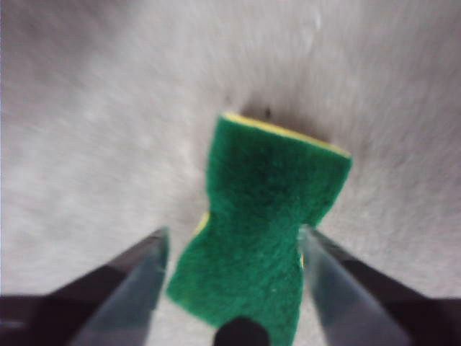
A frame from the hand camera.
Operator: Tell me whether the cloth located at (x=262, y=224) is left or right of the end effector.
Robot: right
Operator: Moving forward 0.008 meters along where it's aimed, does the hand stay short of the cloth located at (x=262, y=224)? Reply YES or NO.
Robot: YES
